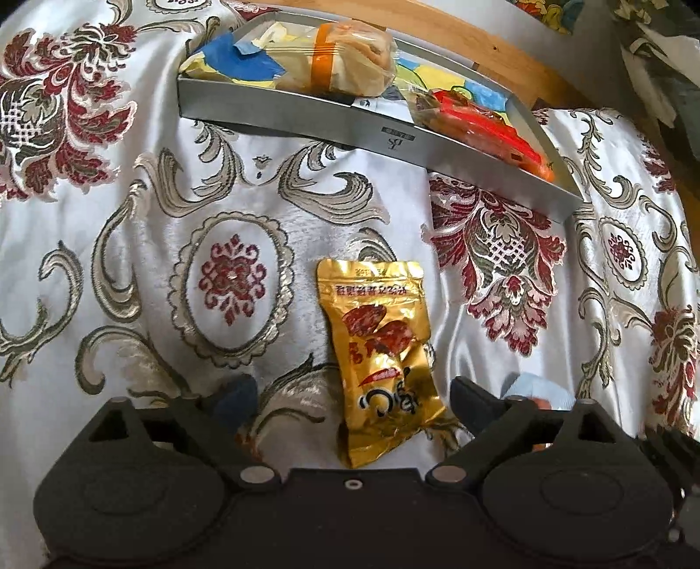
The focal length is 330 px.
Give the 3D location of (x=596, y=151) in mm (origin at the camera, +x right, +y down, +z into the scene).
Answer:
(304, -188, 292)

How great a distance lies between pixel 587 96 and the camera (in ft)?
1.219

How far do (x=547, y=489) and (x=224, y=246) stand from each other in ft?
0.527

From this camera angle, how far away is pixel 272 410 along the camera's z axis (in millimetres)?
141

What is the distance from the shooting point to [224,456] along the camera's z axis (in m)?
0.063

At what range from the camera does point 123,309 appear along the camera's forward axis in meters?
0.132

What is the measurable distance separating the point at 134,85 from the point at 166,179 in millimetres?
84

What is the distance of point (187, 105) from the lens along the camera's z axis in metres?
0.187

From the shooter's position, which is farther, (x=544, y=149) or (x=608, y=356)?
(x=544, y=149)

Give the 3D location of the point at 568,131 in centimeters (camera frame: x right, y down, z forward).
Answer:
(28.3, -22.3, 32.0)

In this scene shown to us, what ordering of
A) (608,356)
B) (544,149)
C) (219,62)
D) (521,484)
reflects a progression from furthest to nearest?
(544,149), (219,62), (608,356), (521,484)

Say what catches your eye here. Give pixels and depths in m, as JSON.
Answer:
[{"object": "red packet", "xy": [485, 126], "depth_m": 0.192}, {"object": "white cloth", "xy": [131, 284], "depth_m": 0.135}, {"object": "wrapped bun", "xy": [350, 59], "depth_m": 0.169}, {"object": "grey tray", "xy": [385, 131], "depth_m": 0.204}, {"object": "gold snack packet", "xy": [382, 356], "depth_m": 0.160}]

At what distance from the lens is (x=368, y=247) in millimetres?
179

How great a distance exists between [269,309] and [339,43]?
17.2 centimetres

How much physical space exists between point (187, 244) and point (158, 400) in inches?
3.09

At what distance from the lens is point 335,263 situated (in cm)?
16.9

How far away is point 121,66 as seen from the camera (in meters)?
0.137

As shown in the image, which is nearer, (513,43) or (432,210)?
(432,210)
